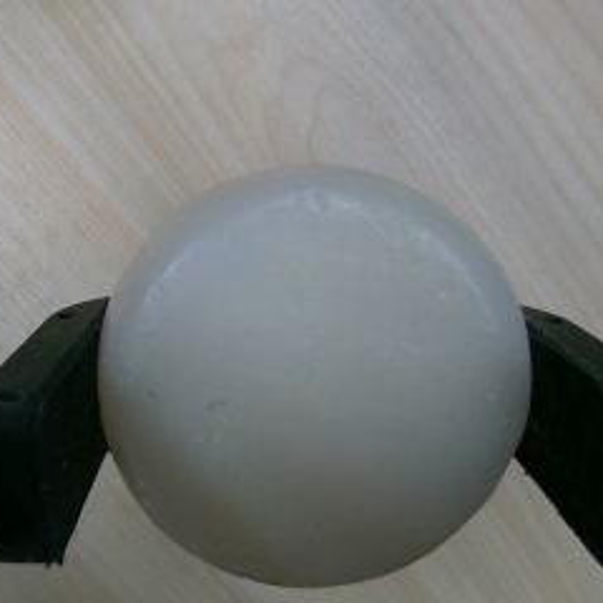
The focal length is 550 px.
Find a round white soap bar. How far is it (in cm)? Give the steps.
Location: (315, 370)
Edges: (101, 376), (528, 376)
Apparent size = 528 - 101 = 427 px
Physical size: about 6.4 cm
Distance from the camera = focal length * physical size / apparent size = 550 * 6.4 / 427 = 8.2 cm
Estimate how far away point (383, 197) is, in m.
0.078
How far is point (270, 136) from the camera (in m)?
0.161
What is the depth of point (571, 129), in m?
0.167
